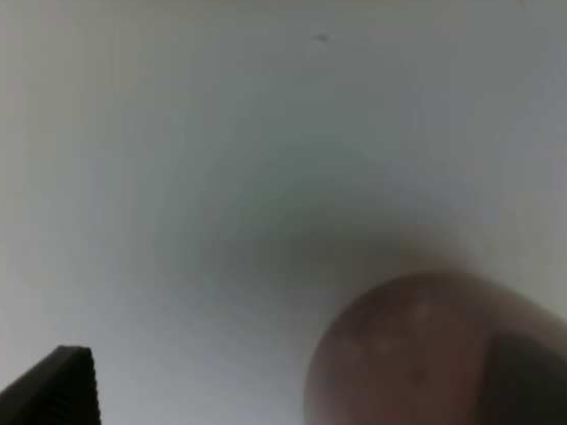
In camera coordinates, the cup @ (402, 372) has a depth of 15.3 cm.
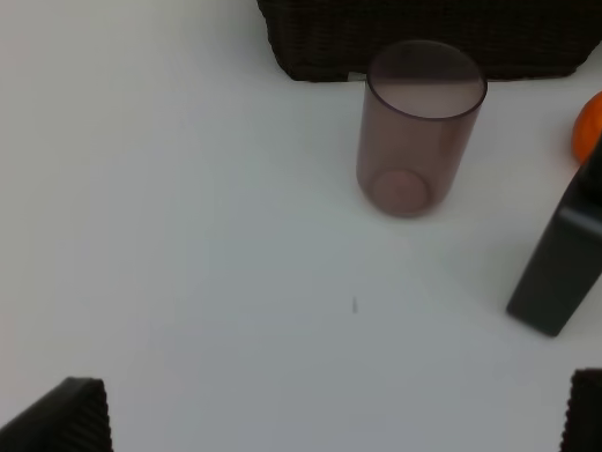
In camera coordinates, the pump bottle @ (589, 238) has a depth of 33.6 cm.
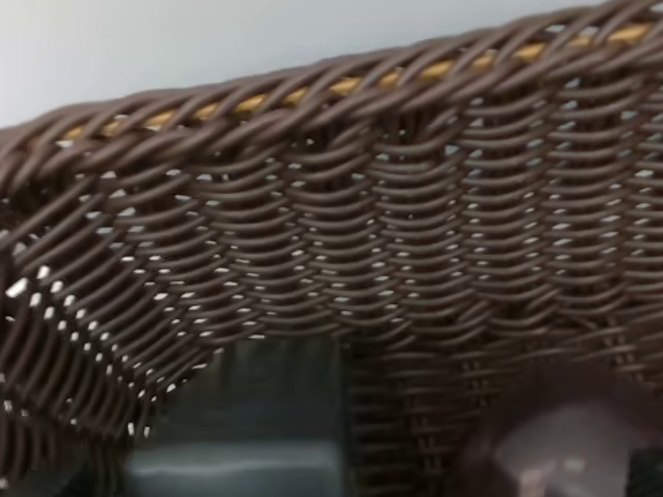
In camera coordinates, the translucent mauve cup @ (551, 493) has a depth of 16.7 cm.
